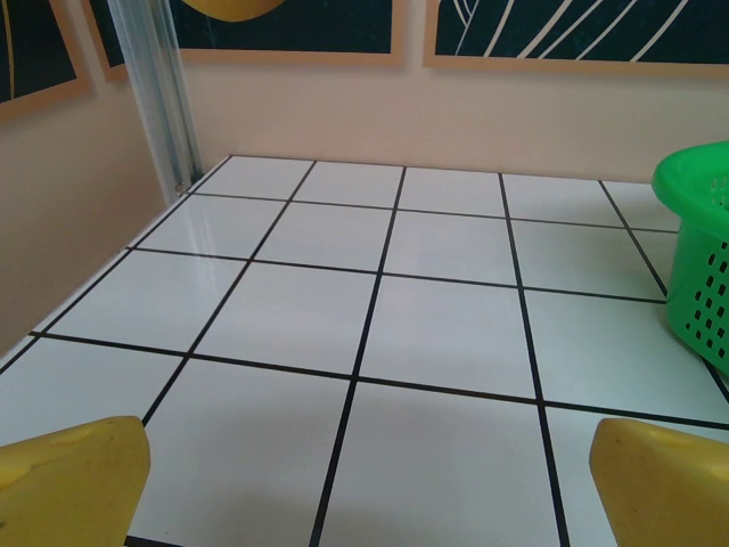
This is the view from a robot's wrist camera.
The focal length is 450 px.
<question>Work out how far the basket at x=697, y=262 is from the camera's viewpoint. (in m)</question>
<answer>0.237</answer>
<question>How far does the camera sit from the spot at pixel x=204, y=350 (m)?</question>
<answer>0.266</answer>
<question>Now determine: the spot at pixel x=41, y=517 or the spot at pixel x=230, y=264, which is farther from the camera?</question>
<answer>spot at pixel x=230, y=264</answer>
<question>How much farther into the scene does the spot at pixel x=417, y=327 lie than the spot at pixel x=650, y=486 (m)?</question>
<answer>0.207</answer>
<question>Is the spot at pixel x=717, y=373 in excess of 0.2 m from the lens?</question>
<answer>yes</answer>
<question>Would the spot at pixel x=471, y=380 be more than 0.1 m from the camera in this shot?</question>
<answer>yes</answer>
